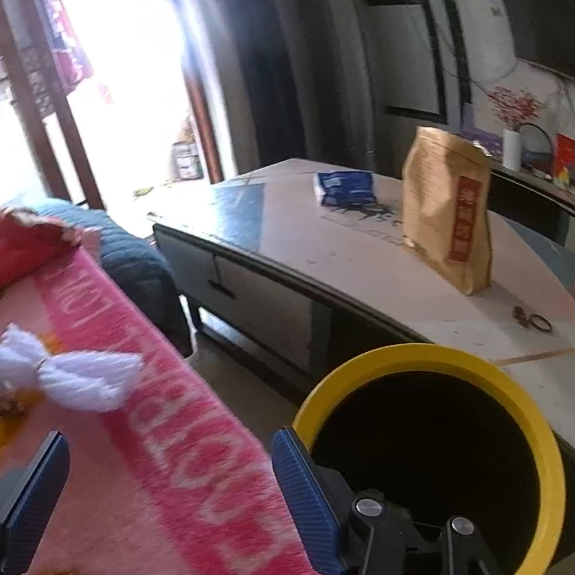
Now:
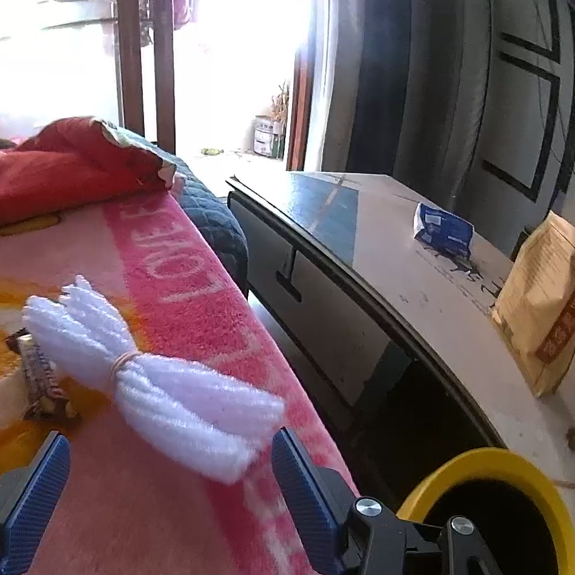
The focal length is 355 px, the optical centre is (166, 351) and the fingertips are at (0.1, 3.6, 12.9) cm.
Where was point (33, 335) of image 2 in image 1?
out of view
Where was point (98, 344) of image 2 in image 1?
[25, 359]
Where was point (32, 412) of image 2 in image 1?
out of view
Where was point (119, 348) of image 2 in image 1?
[38, 357]
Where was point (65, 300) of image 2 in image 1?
[6, 342]
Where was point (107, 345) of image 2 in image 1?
[30, 358]
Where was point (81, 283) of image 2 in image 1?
[12, 328]
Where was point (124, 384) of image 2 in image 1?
[41, 375]
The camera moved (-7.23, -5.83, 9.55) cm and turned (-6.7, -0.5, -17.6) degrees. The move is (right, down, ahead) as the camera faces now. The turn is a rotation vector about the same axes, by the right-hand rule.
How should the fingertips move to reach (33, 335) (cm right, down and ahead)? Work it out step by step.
In image 1: out of view, so can't triangulate
Estimated depth ≈ 19.5 cm
Right of the camera ≈ -7.7 cm
Down from the camera ≈ -0.9 cm
Offset = (right, down, depth) - fingertips = (-7.7, -0.9, 19.5) - (0.1, 3.6, 12.9) = (-7.8, -4.5, 6.6) cm
Between the fingers? no
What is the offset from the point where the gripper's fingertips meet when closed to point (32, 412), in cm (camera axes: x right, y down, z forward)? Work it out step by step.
In image 1: out of view, so can't triangulate
Estimated depth ≈ 18.1 cm
Right of the camera ≈ -7.2 cm
Down from the camera ≈ 3.3 cm
Offset = (right, down, depth) - fingertips = (-7.2, 3.3, 18.1) - (0.1, 3.6, 12.9) = (-7.3, -0.3, 5.2) cm
Between the fingers? no
